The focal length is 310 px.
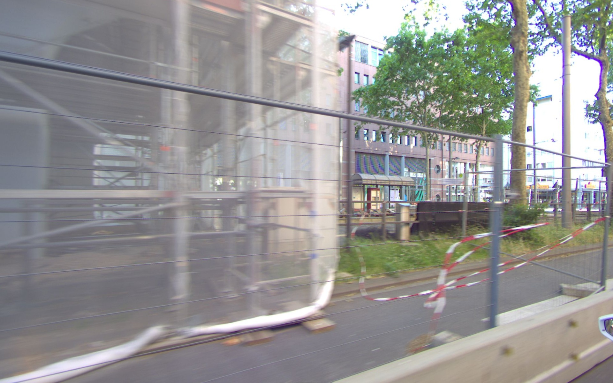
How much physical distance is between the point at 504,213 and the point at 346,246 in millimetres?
5692

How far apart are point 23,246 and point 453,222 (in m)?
9.18

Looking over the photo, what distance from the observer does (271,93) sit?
1.62m

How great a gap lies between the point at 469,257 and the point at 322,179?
4.07 m

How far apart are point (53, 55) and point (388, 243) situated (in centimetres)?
653

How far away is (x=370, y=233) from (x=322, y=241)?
3.00 metres

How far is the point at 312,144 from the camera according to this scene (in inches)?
171

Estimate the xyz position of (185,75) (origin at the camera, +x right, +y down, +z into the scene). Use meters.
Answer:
(-0.56, -0.51, 1.42)

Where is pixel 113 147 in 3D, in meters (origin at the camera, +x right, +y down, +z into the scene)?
(-1.78, -0.40, 2.87)

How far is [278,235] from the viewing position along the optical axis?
19.7 feet

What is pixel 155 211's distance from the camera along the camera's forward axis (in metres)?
3.57

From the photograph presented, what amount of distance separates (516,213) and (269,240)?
23.3ft

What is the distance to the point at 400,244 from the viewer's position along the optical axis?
7.33 metres

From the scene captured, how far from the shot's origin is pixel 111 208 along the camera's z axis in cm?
285

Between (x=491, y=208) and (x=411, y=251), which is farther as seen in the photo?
(x=411, y=251)

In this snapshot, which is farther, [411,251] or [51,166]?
[411,251]

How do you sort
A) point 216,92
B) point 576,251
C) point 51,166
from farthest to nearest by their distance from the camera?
point 576,251, point 216,92, point 51,166

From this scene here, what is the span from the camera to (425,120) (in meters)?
2.24

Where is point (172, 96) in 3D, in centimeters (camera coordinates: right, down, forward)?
(-136, -93, 315)

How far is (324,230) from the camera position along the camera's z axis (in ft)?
16.6

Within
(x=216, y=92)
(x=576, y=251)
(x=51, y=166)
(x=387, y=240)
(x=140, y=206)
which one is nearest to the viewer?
(x=51, y=166)

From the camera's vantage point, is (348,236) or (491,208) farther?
(348,236)

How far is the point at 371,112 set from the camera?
6.73 ft
